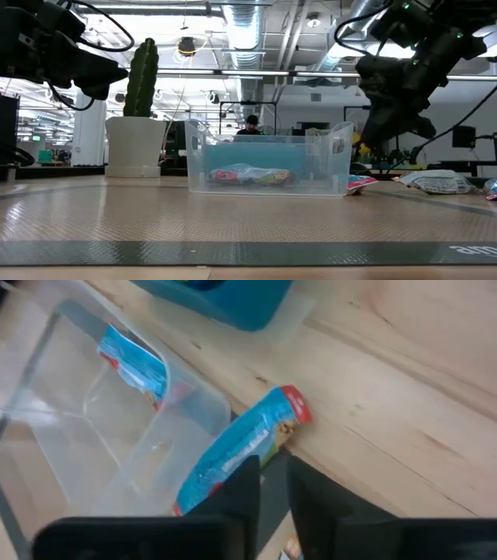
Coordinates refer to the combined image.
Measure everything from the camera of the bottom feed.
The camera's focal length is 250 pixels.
Measured from the fingertips, the blue-and-red bar at (133, 365) is 177 mm away.
